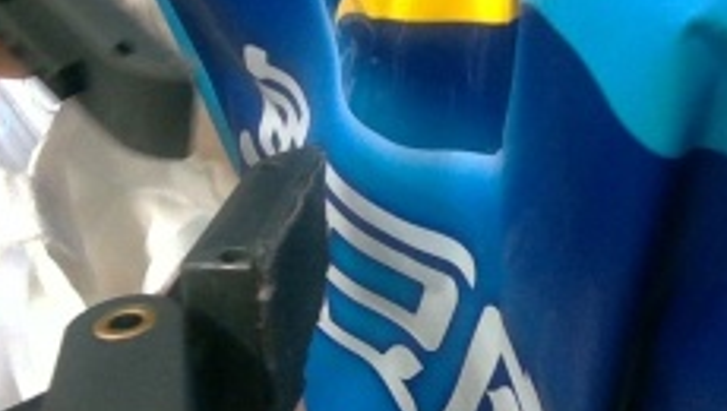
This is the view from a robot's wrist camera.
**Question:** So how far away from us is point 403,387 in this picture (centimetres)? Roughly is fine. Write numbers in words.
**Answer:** Twelve centimetres.

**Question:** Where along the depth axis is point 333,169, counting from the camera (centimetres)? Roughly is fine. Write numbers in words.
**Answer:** Ten centimetres.

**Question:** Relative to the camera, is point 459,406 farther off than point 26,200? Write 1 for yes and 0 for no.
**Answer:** 0

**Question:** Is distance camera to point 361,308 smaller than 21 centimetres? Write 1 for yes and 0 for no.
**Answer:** 1

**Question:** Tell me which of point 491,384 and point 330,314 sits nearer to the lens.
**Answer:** Point 491,384.

